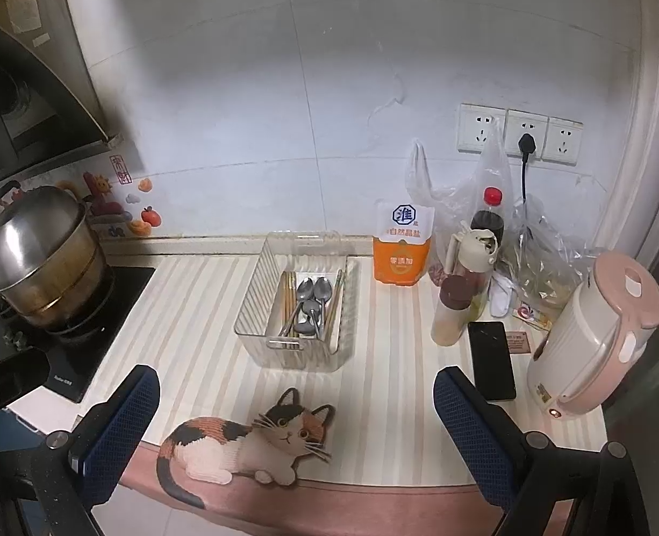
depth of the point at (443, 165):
0.57 m
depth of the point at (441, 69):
0.44 m
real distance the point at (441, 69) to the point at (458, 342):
0.46 m
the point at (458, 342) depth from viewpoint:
0.55 m
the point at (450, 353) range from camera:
0.54 m
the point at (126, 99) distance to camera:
0.52 m
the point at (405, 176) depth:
0.60 m
